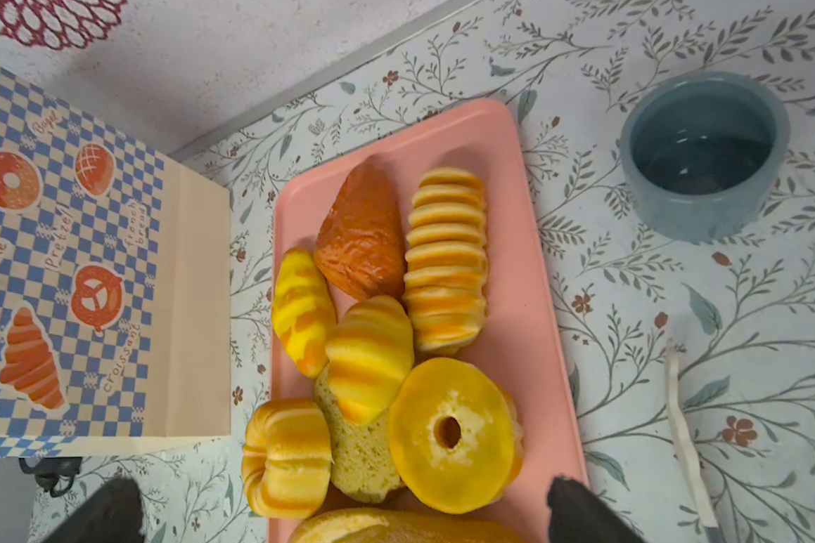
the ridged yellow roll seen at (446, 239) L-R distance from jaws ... 8.2 cm right
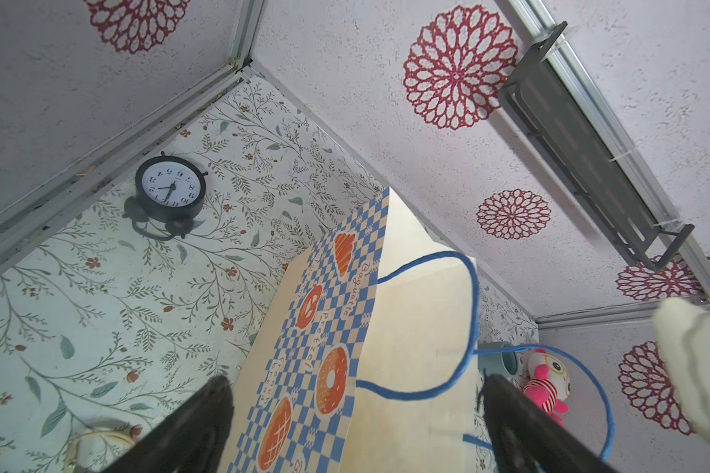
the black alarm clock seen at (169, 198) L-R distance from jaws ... 27.2 cm left
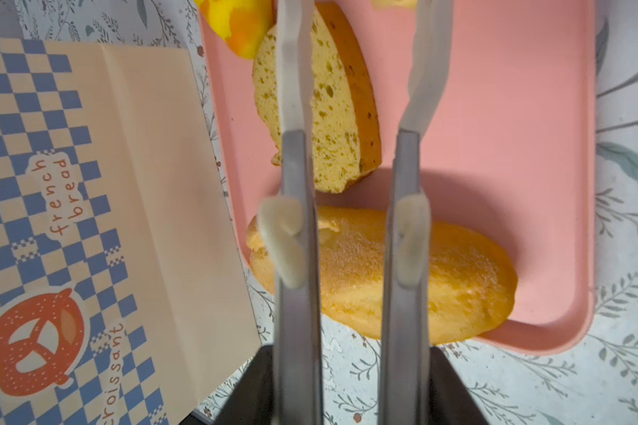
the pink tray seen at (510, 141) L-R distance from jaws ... 8.6 cm right
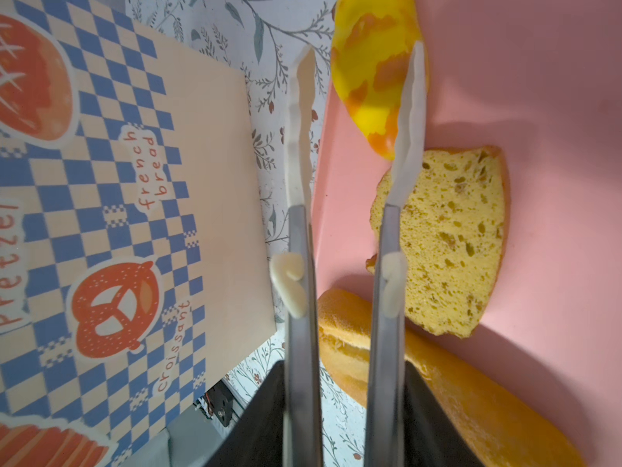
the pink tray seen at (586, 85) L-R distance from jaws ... 12.0 cm right
